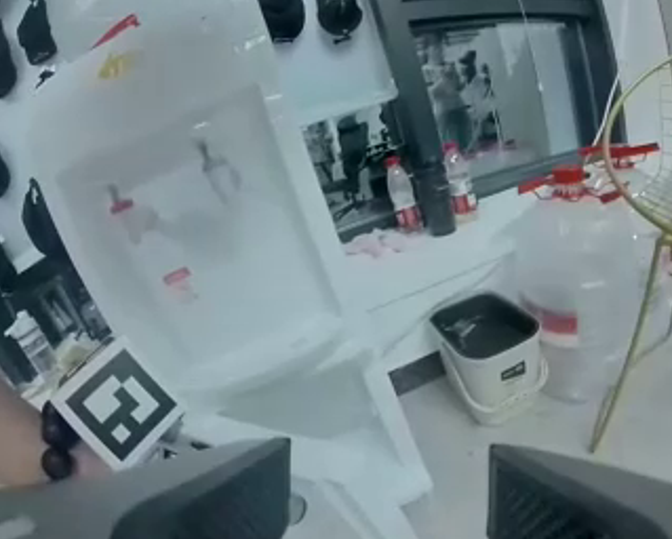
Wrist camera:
Prompt: Between pixel x=215, y=102 and the dispenser at x=203, y=245, which is at greater depth? Use a full sentence.
Response: From the camera's viewpoint, the farther of pixel x=215, y=102 and the dispenser at x=203, y=245 is the dispenser at x=203, y=245.

Prompt: what depth is pixel x=213, y=81 at
Use a full sentence.
Response: The picture puts pixel x=213, y=81 at a depth of 12.2 inches.

Prompt: Please compute the straight-line distance between the dispenser at x=203, y=245 and pixel x=306, y=64. Use a full sentence.
Response: The real-world distance between the dispenser at x=203, y=245 and pixel x=306, y=64 is approximately 32.4 inches.

Prompt: How far away from the viewer does pixel x=148, y=314 sit? Use a full sentence.
Response: The camera sees pixel x=148, y=314 at a depth of 15.2 inches.

Prompt: dist pixel x=215, y=102 to pixel x=574, y=394? Use a full sentence.
Response: Pixel x=215, y=102 and pixel x=574, y=394 sit about 33.8 inches from each other.

